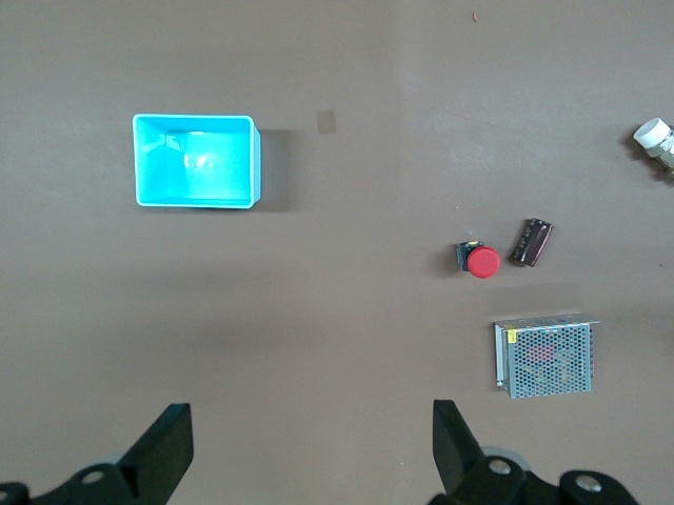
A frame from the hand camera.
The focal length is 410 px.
Could you tell me the width of the red button?
a. 7 centimetres
b. 4 centimetres
b.

What's the 3D distance the blue bin located at (195, 160) to the red button located at (482, 260)?
a. 80 centimetres
b. 56 centimetres
c. 40 centimetres
c.

